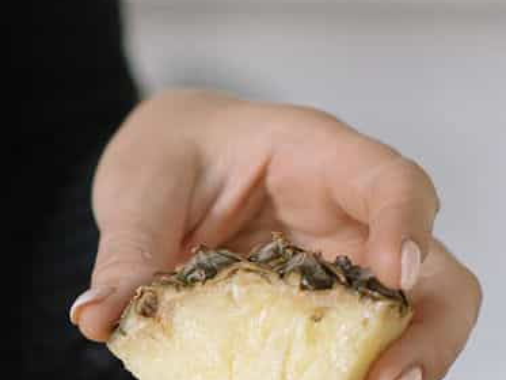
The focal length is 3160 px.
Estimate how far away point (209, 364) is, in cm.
78.6
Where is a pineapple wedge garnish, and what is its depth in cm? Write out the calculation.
Position in the image: (263, 348)
Endpoints: (121, 322), (369, 367)
Apparent span = √((369 − 121)² + (367 − 322)²) = 252 px
Physical span ≈ 6.2 cm
Distance from the camera = focal length × physical span / apparent span = 3160 × 6.2 / 252 = 77.7 cm
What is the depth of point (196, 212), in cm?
94.2
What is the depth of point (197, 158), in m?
0.946
